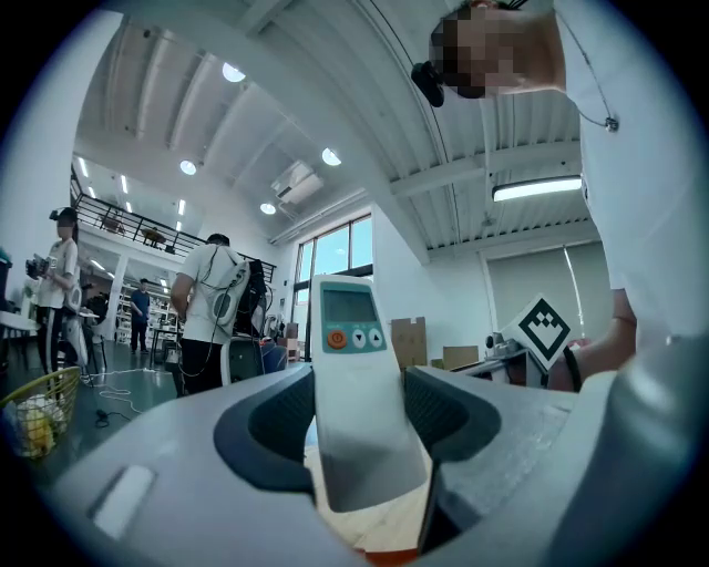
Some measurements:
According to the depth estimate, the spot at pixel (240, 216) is 5.2 meters from the camera.
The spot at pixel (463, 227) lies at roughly 2.4 meters from the camera.
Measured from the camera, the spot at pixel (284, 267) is 6.0 meters away.
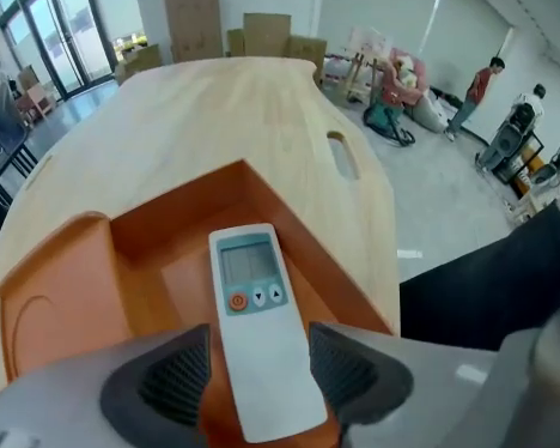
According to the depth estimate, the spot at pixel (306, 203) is 0.2 meters from the camera.
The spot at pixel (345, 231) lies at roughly 0.2 meters from the camera.
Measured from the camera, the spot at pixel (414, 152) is 1.6 meters away.
